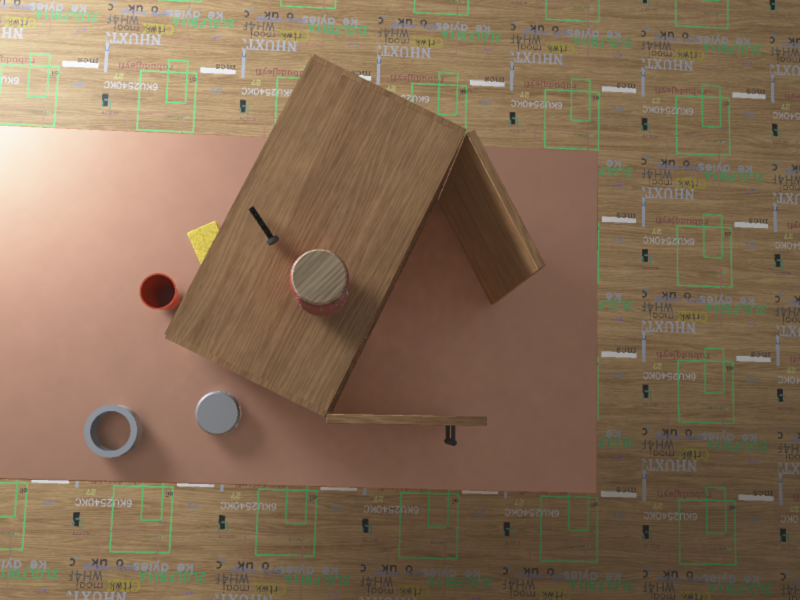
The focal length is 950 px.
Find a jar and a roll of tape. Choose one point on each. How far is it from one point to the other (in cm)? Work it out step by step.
Jar: pixel (320, 282), depth ≈ 128.7 cm
Roll of tape: pixel (93, 425), depth ≈ 181.7 cm
Offset across the image ≈ 54.5 cm
Depth offset = 181.7 − 128.7 = 53.0 cm
Distance = √(offset across the image² + depth offset²) = √(54.5² + 53.0²) = 76.0 cm
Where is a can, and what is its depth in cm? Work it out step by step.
Pixel: (218, 413)
Opposite edges: (195, 413), (240, 413)
Apparent size = 240 − 195 = 45 px
Physical size ≈ 8.6 cm
Distance = focal length × physical size / apparent size = 950 × 8.6 / 45 = 181.6 cm
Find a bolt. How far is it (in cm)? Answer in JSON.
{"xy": [263, 226], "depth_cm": 141.8}
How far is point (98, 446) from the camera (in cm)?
180.7
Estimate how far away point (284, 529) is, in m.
2.463
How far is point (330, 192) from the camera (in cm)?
144.3
